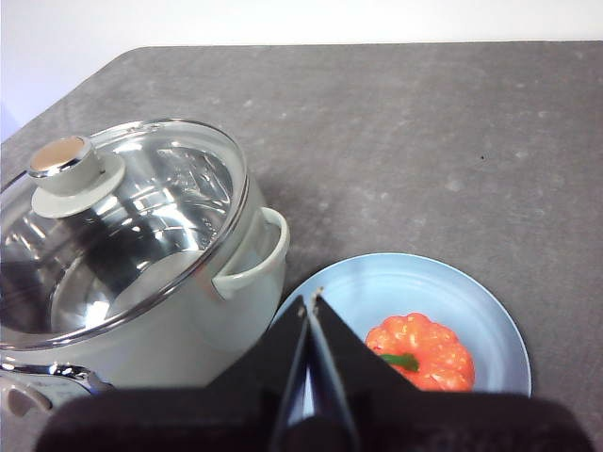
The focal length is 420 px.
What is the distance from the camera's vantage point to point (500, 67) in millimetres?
603

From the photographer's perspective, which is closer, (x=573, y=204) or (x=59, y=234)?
(x=59, y=234)

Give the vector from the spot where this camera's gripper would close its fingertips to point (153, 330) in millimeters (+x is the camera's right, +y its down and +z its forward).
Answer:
(-98, 41, 136)

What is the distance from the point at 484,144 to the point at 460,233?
0.465 ft

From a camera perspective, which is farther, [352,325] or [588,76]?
[588,76]

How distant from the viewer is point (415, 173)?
49.0 centimetres

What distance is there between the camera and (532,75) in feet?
1.88

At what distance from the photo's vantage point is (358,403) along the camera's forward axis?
6.8 centimetres

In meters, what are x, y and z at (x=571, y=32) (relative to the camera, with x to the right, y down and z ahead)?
(0.377, -0.277, 0.610)

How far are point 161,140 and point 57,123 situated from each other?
50.3 centimetres

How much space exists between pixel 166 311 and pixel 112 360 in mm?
46

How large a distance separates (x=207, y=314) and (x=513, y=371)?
0.22m

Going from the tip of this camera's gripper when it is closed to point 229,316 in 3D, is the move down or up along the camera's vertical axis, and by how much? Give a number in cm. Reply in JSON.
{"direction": "down", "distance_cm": 4.1}

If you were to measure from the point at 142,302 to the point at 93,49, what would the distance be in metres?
0.98

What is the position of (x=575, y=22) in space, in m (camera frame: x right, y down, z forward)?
(0.375, -0.286, 0.598)

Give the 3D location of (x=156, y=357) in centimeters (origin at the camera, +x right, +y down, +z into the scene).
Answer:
(-10.1, 8.8, 28.3)

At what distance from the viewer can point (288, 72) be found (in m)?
0.73

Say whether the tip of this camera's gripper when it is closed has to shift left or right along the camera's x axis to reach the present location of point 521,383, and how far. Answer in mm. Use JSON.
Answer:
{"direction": "right", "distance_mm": 147}

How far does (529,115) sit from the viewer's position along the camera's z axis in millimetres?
519

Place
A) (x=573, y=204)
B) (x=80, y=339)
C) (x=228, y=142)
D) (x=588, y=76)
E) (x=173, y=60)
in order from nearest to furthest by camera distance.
(x=80, y=339)
(x=228, y=142)
(x=573, y=204)
(x=588, y=76)
(x=173, y=60)

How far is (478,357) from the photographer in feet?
1.08

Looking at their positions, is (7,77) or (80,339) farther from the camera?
(7,77)

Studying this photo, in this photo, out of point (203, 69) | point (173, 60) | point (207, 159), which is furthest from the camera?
point (173, 60)

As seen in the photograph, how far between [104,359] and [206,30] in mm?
761

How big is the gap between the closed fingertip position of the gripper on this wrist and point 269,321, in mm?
236

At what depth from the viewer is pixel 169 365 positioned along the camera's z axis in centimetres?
29.3

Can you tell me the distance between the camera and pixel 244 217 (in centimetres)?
30.8
